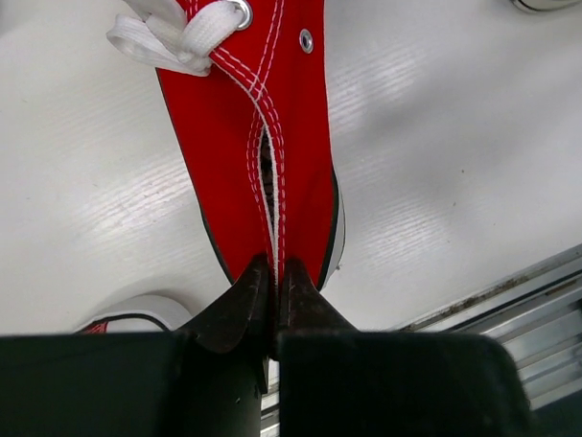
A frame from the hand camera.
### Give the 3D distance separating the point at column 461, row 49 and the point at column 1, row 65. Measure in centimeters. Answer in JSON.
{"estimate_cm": 36.9}

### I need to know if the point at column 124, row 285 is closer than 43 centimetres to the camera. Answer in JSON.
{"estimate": true}

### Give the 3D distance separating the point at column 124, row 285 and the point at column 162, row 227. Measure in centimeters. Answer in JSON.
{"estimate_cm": 5.9}

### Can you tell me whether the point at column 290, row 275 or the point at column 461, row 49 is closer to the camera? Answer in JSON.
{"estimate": "point at column 290, row 275"}

